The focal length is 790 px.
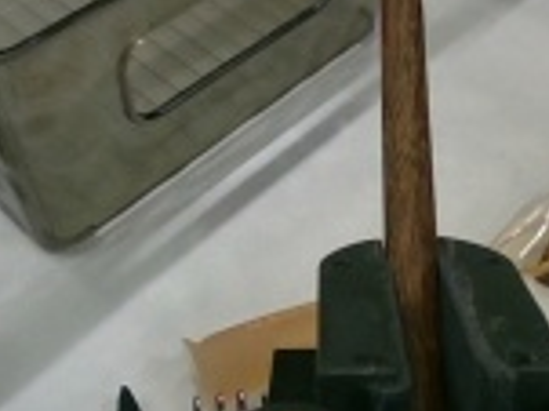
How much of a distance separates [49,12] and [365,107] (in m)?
0.123

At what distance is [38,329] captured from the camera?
0.738 ft

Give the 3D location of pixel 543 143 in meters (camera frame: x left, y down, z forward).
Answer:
(-0.093, -0.021, 0.266)

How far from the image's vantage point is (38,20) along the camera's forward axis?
303mm

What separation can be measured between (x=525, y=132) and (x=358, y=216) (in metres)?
0.071

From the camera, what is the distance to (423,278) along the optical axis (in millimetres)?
95

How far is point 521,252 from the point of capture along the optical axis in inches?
9.35

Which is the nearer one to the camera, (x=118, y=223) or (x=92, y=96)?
(x=92, y=96)

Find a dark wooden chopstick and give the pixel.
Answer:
(401, 34)

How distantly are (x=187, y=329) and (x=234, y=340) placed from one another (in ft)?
0.076

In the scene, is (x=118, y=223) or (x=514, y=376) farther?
(x=118, y=223)

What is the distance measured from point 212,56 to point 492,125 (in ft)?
0.334

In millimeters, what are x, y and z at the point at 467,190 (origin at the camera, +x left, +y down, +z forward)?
(-63, -5, 254)

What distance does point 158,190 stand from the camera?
0.255 metres

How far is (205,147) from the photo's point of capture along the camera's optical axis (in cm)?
25.9

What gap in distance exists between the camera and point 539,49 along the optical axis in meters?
0.295

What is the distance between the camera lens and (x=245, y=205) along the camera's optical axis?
25.1 centimetres

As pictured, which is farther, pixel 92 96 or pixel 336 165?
pixel 336 165
